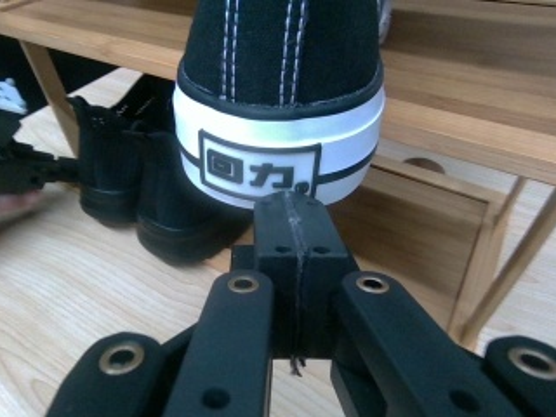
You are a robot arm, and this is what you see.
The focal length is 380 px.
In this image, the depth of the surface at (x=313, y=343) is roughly 85 mm.
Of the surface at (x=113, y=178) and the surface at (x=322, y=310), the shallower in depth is the surface at (x=322, y=310).
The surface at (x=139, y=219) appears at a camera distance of 335 mm.
